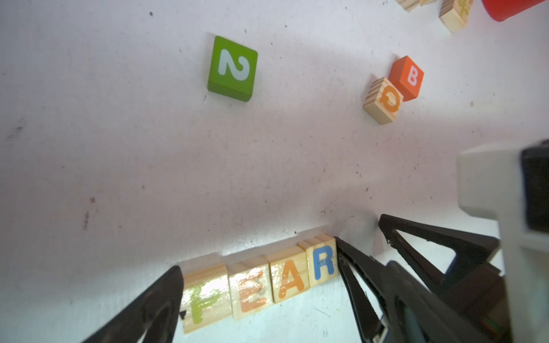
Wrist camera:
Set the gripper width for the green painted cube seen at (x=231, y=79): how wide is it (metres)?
About 0.029 m, judging by the image.
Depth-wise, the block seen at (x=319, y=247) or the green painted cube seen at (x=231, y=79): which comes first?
That would be the green painted cube.
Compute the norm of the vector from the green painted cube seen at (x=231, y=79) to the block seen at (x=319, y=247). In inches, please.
It comes to 5.3 in.
